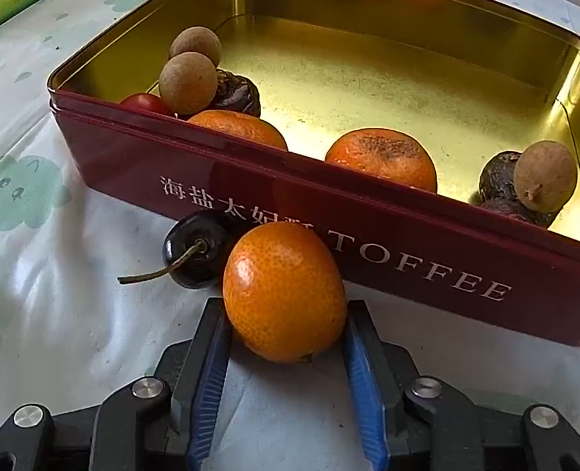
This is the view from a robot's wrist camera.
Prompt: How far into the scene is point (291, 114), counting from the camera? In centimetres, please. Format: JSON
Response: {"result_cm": 19.2}

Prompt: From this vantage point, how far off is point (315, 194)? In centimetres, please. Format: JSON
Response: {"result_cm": 11.1}

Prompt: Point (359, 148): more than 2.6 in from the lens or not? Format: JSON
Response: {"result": true}

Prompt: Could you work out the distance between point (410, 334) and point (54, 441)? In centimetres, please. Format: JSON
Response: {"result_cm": 10.9}

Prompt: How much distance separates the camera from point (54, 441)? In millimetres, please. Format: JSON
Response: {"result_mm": 65}

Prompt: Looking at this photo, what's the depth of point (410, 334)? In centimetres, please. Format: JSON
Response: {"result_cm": 12.9}

